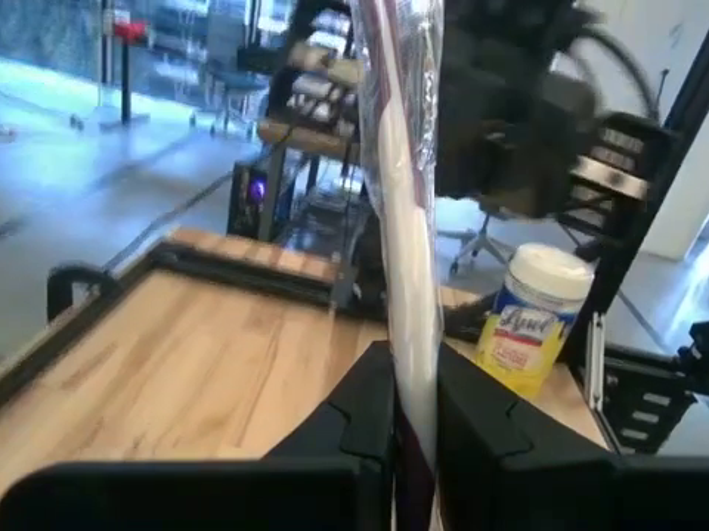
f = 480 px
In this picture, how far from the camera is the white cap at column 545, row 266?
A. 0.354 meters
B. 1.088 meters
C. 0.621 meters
C
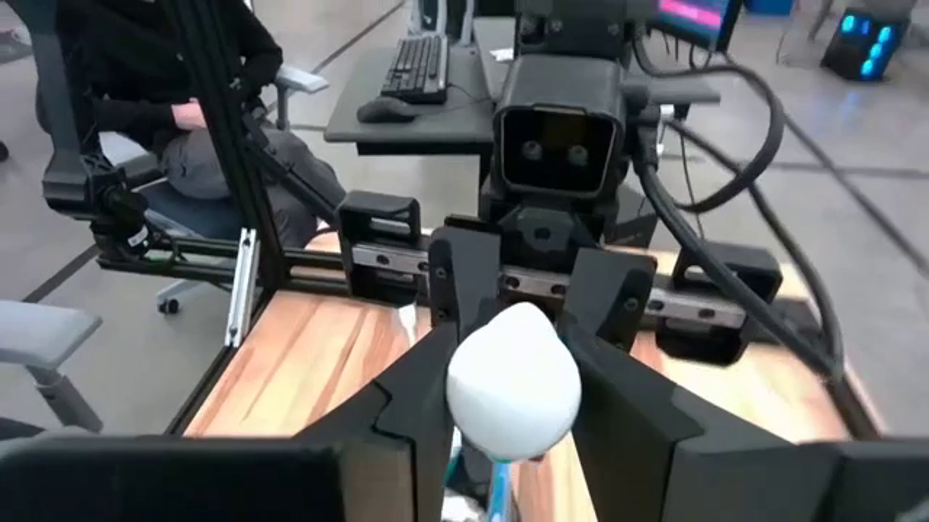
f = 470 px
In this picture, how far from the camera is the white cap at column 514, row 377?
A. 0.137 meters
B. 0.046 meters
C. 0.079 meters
C
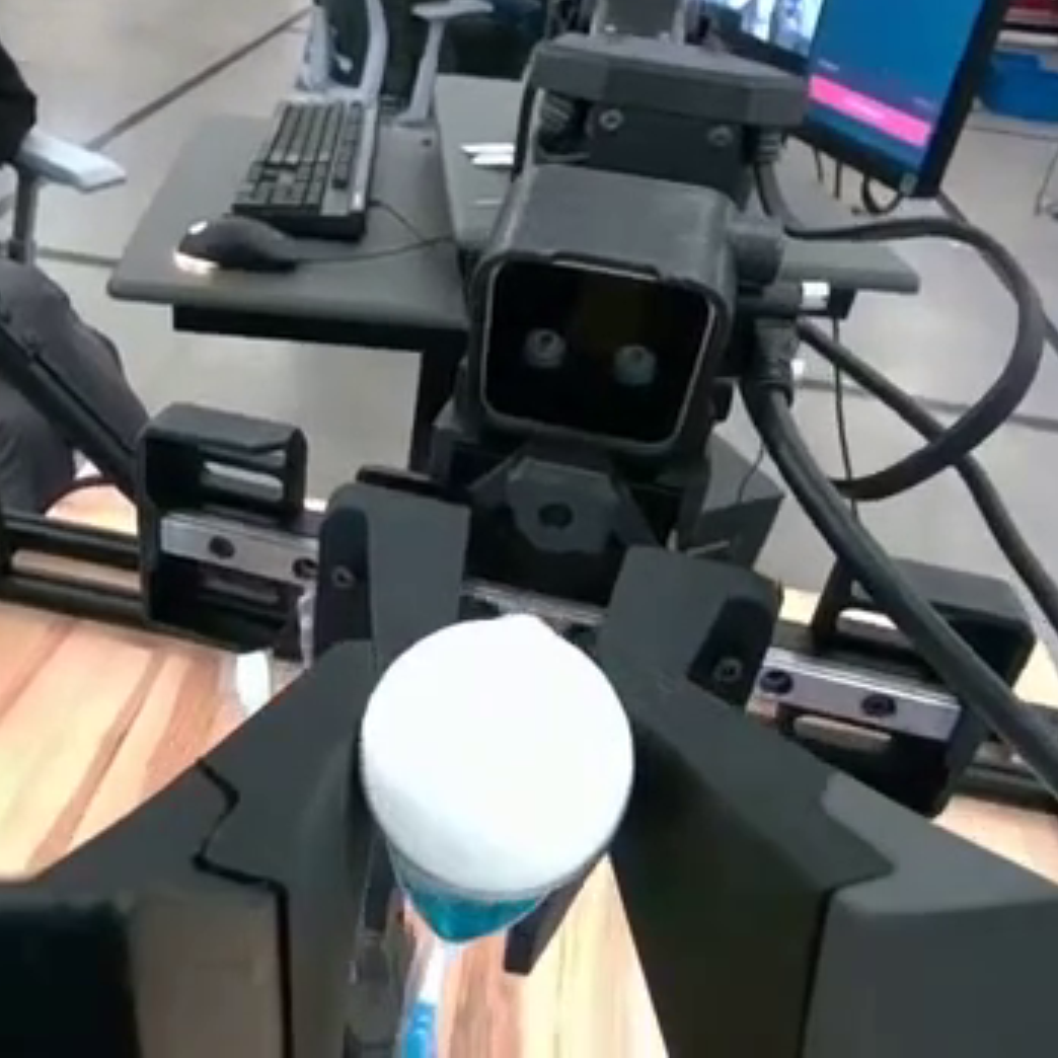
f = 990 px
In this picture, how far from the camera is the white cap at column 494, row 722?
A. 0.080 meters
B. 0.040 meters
A
